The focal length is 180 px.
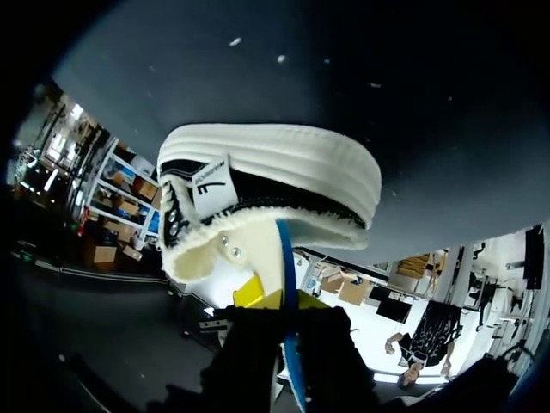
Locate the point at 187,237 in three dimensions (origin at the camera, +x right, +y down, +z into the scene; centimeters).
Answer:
(-6.1, 1.0, 9.9)

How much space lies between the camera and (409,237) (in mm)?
174

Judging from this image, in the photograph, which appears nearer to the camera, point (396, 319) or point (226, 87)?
point (226, 87)

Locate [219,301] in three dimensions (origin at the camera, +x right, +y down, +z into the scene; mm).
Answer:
(-1494, 1805, 3530)

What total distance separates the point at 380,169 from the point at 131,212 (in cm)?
288.6

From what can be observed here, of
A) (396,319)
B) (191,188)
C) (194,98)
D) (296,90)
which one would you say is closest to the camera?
(296,90)

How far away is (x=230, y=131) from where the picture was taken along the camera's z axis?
0.371 feet

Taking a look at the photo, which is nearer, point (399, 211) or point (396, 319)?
point (399, 211)

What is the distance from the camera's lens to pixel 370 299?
259.1cm

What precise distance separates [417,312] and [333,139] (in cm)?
362.2

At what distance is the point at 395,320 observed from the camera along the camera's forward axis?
7.080ft

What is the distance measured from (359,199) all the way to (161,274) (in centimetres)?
502.8

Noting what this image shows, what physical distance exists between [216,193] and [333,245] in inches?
3.49

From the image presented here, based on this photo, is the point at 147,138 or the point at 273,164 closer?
the point at 273,164

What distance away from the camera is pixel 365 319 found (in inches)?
102.94

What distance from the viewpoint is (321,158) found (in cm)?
8.6

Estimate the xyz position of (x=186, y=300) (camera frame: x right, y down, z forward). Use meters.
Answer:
(-2.451, 1.954, 3.582)

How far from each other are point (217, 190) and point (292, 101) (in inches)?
2.66

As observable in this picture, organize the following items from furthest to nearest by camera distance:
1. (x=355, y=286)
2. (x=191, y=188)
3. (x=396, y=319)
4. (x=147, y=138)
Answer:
1. (x=396, y=319)
2. (x=355, y=286)
3. (x=147, y=138)
4. (x=191, y=188)

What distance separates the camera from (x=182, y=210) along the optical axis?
11.8cm

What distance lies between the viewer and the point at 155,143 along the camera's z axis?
8.22 inches

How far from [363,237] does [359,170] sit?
0.035 metres

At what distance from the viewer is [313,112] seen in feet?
0.256
